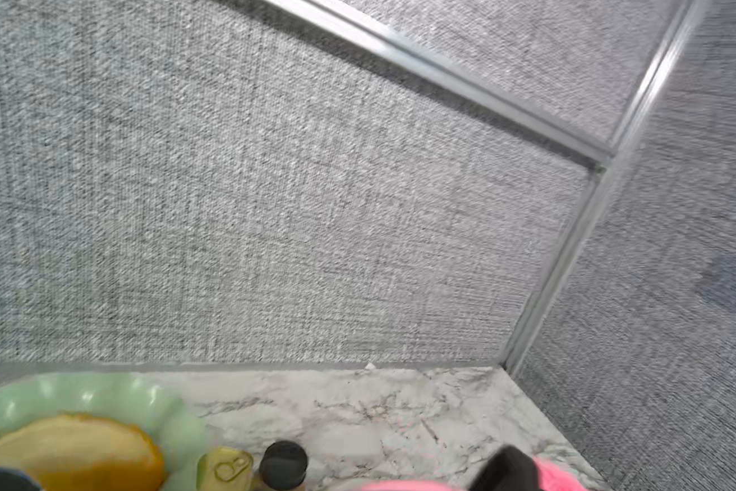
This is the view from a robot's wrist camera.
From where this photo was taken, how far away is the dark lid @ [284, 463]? About 344 millimetres.
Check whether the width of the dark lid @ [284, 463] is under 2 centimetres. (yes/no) No.
